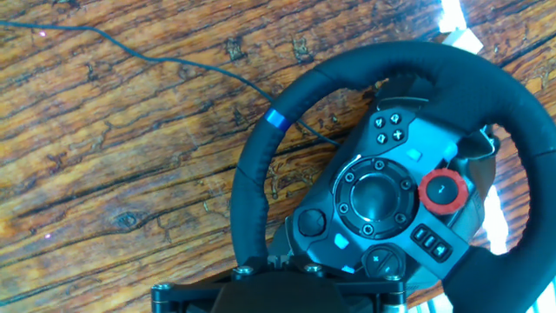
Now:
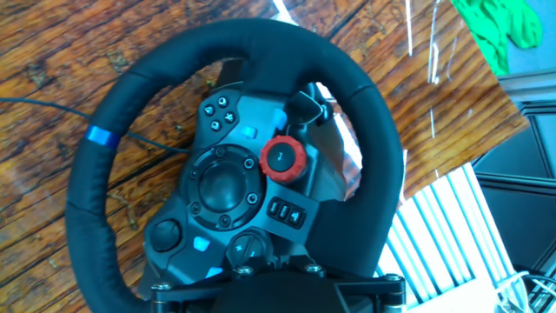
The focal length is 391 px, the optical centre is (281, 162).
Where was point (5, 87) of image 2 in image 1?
[207, 54]
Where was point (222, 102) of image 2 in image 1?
[395, 119]
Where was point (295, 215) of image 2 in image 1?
[441, 249]
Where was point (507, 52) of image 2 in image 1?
out of view
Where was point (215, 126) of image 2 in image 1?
[381, 139]
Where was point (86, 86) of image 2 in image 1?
[268, 66]
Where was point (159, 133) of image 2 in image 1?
[316, 121]
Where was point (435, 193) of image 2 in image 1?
out of view
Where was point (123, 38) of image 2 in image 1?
[310, 28]
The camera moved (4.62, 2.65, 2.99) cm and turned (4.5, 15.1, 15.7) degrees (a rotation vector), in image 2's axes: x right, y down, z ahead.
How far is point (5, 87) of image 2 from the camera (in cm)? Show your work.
Same point in image 1: (207, 54)
Lens distortion: small
Without the rotation = (207, 54) rotated by (-4.5, -15.1, -15.7) degrees = (70, 118)
Shift in x = 70 − 5 = 65 px
Pixels from centre = 70 − 281 = -211 px
Depth = (focal length × move right − pixels from centre × move ahead) / shift = (391 × 4.62 − (-211) × 2.99) / 65 = (1806.42 − (-630.89)) / 65 = 2437.31 / 65 = 37.5 cm
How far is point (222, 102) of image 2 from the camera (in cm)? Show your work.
Same point in image 1: (395, 119)
Lens distortion: small
Without the rotation = (395, 119) rotated by (-4.5, -15.1, -15.7) degrees = (279, 136)
Shift in x = 279 − 222 = 57 px
Pixels from centre = 279 − 281 = -2 px
Depth = (focal length × move right − pixels from centre × move ahead) / shift = (391 × 4.62 − (-2) × 2.99) / 57 = (1806.42 − (-5.98)) / 57 = 1812.4 / 57 = 31.8 cm
